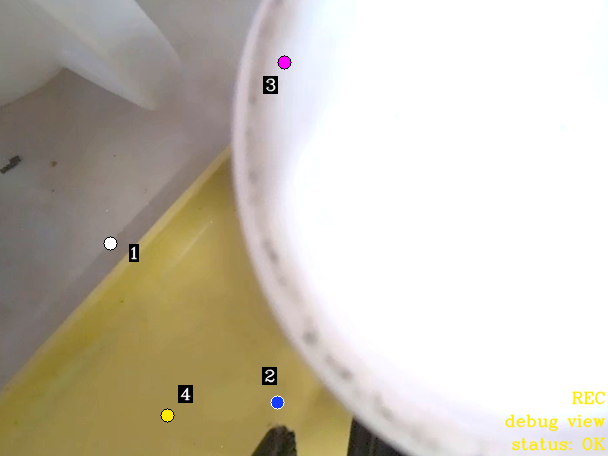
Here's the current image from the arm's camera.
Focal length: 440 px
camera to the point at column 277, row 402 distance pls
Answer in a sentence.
The point at column 277, row 402 sits 0.138 m from the camera.

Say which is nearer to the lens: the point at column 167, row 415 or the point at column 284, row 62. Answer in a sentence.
Comparing the point at column 167, row 415 with the point at column 284, row 62, the nearer to the camera is the point at column 284, row 62.

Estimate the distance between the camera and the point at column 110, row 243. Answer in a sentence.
The distance from the camera to the point at column 110, row 243 comes out to 0.148 m.

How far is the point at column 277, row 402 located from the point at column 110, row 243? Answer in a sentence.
Measured point to point, the point at column 277, row 402 and the point at column 110, row 243 are 0.068 m apart.

